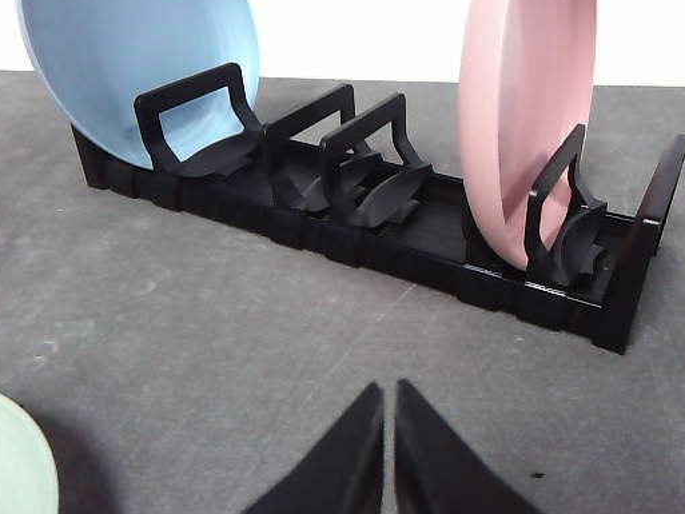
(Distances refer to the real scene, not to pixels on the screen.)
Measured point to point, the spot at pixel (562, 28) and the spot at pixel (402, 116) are 4.8 inches apart.
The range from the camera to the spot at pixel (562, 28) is 14.8 inches.
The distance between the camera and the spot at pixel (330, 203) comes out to 14.7 inches.
